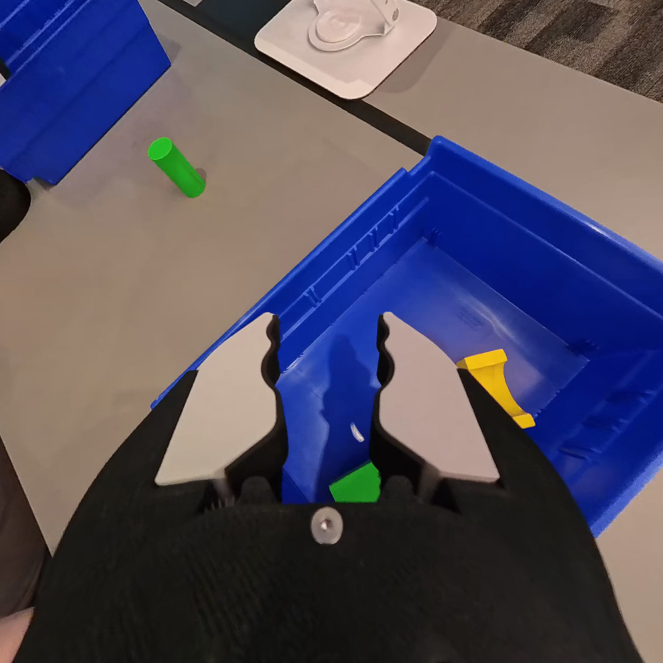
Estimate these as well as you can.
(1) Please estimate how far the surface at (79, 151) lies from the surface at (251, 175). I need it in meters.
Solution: roughly 0.294 metres
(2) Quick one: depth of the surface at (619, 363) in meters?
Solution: roughly 0.201 metres
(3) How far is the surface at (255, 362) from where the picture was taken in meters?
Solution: roughly 0.096 metres
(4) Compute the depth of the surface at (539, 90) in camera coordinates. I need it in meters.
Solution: roughly 0.310 metres
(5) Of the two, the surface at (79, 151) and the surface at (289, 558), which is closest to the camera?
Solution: the surface at (289, 558)
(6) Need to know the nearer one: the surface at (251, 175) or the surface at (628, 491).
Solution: the surface at (628, 491)
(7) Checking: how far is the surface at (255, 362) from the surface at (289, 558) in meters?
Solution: roughly 0.060 metres
